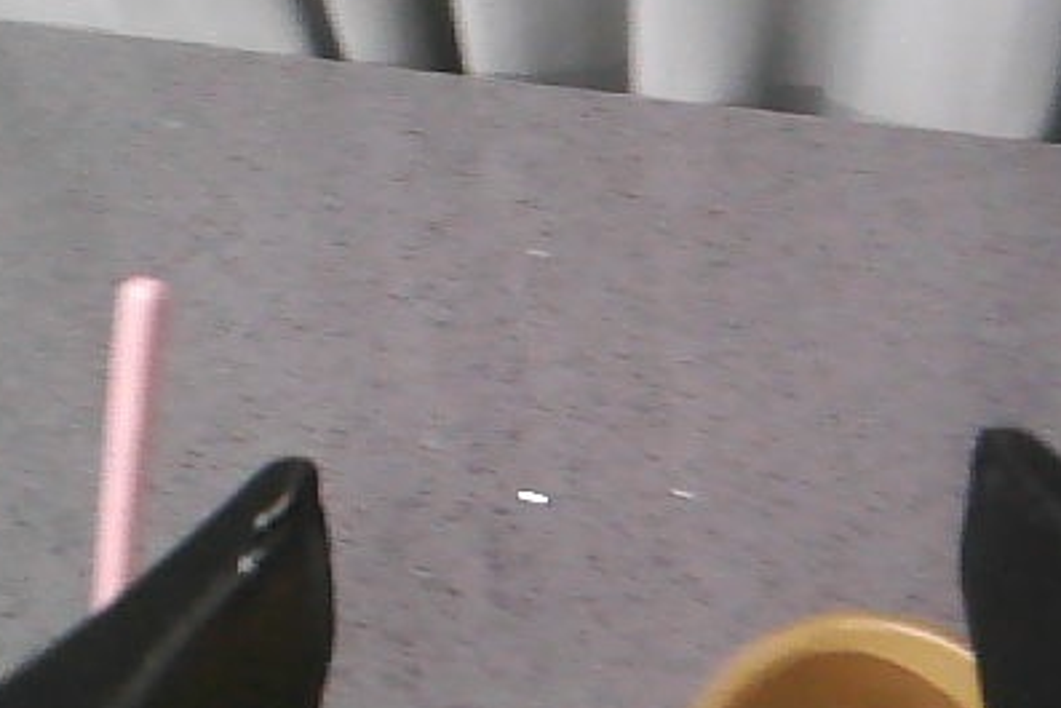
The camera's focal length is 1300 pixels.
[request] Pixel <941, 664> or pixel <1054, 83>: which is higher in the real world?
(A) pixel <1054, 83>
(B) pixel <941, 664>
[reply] B
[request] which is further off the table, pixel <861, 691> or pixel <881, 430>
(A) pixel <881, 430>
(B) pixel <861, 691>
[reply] B
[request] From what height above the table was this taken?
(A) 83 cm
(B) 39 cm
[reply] B
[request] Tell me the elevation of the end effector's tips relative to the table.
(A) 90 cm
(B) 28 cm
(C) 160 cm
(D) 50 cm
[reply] B
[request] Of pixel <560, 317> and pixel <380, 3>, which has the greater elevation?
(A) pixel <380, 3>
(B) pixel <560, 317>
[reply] A
